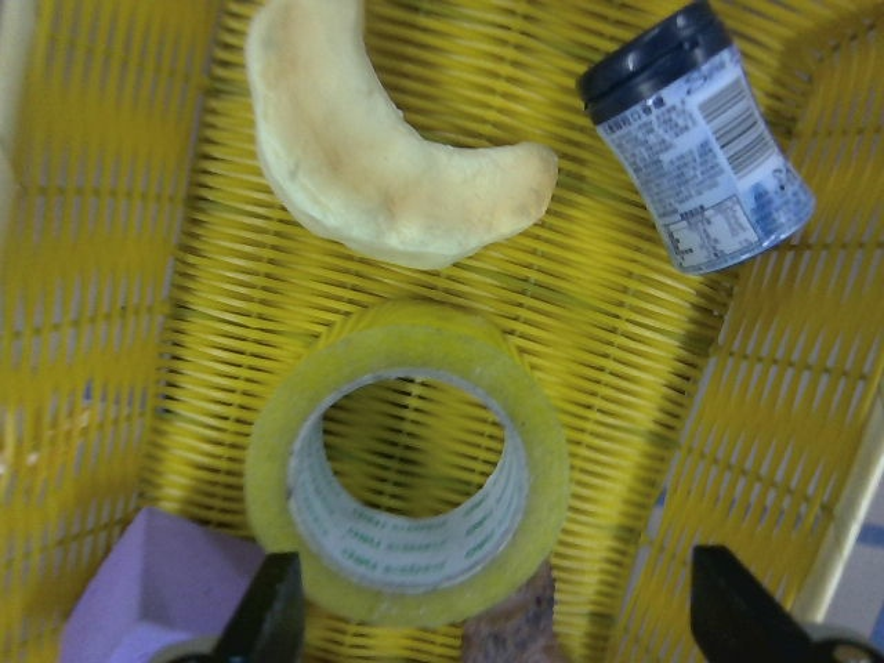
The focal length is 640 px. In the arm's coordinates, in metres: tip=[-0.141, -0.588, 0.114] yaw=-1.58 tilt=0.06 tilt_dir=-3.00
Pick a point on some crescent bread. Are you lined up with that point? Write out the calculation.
Crescent bread: at (388, 166)
Going straight down, the gripper lands at: (473, 430)
Error right in the picture ~ -0.027 m
Error up in the picture ~ 0.104 m
Picture right, in the arm's axes = (cos(yaw), sin(yaw)) = (cos(-1.58), sin(-1.58)) = (-0.009, -1.000)
Picture up, in the arm's axes = (-sin(yaw), cos(yaw)) = (1.000, -0.009)
Move = error right * picture right + error up * picture up = -0.027 * (-0.009, -1.000) + 0.104 * (1.000, -0.009) = (0.104, 0.026) m
New position = tip + move = (-0.141, -0.588) + (0.104, 0.026) = (-0.037, -0.562) m
Length of the move = sqrt(0.104**2 + 0.026**2) = 0.107 m
Lined up (within 0.02 m)? 0.107 >= 0.02, so no
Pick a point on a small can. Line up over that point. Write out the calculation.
Small can: at (698, 138)
Going straight down, the gripper lands at: (473, 430)
Error right in the picture ~ 0.069 m
Error up in the picture ~ 0.109 m
Picture right, in the arm's axes = (cos(yaw), sin(yaw)) = (cos(-1.58), sin(-1.58)) = (-0.009, -1.000)
Picture up, in the arm's axes = (-sin(yaw), cos(yaw)) = (1.000, -0.009)
Move = error right * picture right + error up * picture up = 0.069 * (-0.009, -1.000) + 0.109 * (1.000, -0.009) = (0.108, -0.070) m
New position = tip + move = (-0.141, -0.588) + (0.108, -0.070) = (-0.033, -0.658) m
Length of the move = sqrt(0.108**2 + (-0.070)**2) = 0.129 m
Lined up before the move (within 0.02 m)? 0.129 >= 0.02, so no
